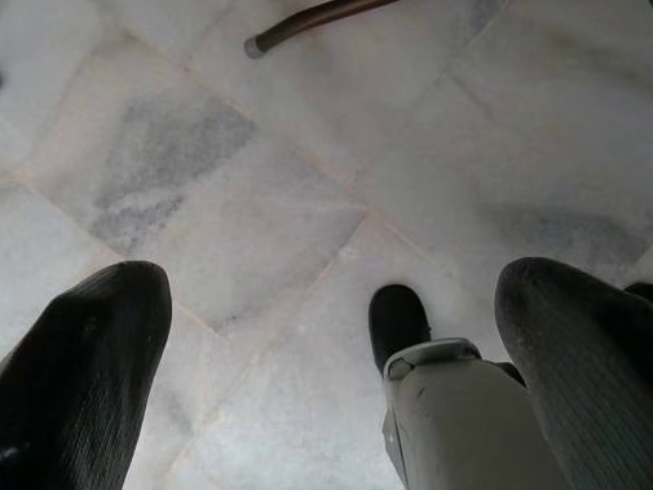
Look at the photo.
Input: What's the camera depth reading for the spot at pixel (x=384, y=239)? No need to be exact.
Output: 665 millimeters.
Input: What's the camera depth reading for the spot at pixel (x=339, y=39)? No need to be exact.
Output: 676 millimeters.
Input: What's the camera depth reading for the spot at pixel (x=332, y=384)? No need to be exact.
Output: 662 millimeters.
